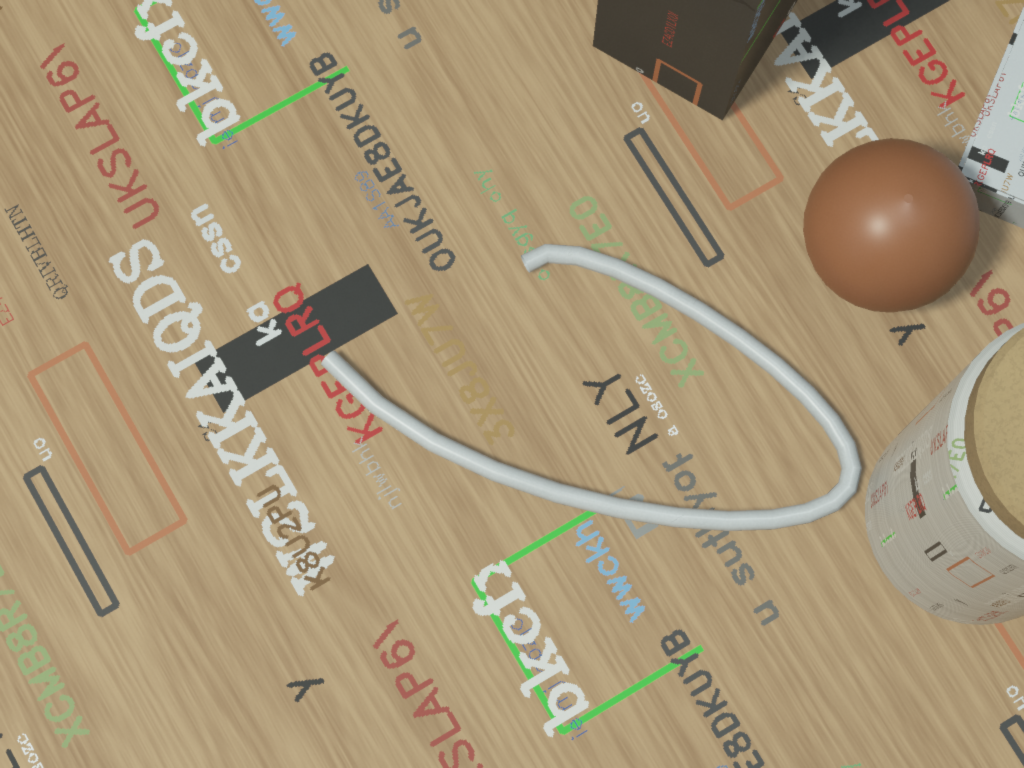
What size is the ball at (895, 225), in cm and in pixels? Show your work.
Real size ≈ 5.5 cm
Edge pixels: (804, 218), (978, 232)
Size in pixels = sqrt((978 - 804)^2 + (232 - 218)^2) = 175 px
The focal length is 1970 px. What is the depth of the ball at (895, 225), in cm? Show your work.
Distance = focal length * real size / size in pixels = 1970 * 5.5 / 175 = 61.9 cm
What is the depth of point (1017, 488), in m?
0.502
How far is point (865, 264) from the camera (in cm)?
62.2
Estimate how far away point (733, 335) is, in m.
0.658
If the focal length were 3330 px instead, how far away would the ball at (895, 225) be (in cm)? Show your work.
Distance = focal length * real size / size in pixels = 3330 * 5.5 / 175 = 104.7 cm
